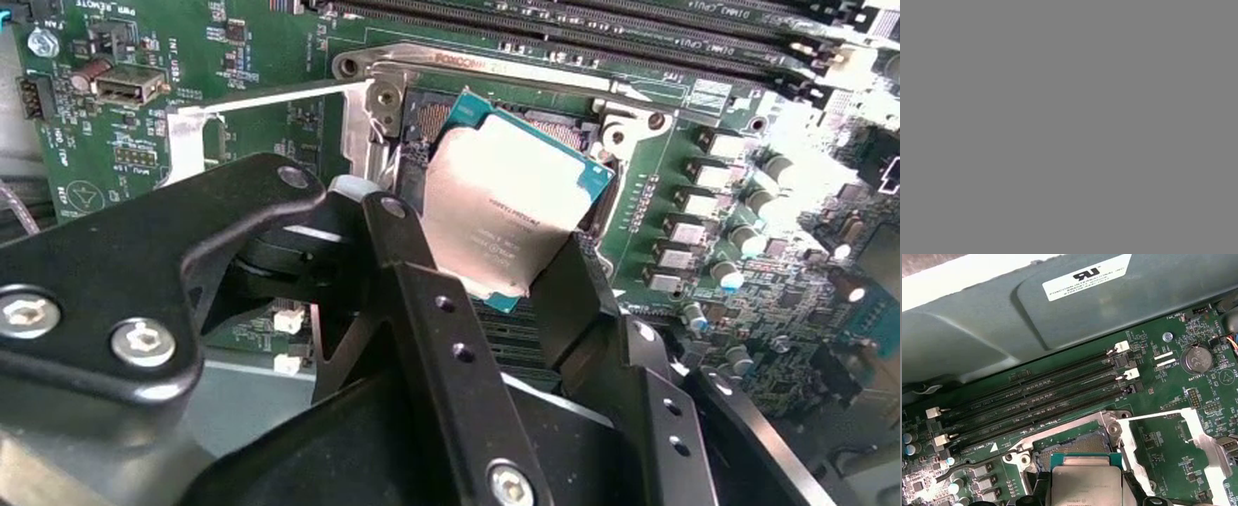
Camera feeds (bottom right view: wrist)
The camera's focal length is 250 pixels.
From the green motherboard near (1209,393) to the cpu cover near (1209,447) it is seven centimetres.
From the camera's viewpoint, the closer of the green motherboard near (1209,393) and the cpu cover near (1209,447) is the cpu cover.
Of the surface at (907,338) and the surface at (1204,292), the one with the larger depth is the surface at (1204,292).
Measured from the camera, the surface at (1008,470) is nineteen centimetres away.
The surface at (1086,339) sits nineteen centimetres from the camera.
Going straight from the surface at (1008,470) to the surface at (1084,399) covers eight centimetres.
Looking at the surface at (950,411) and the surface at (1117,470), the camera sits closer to the surface at (1117,470).
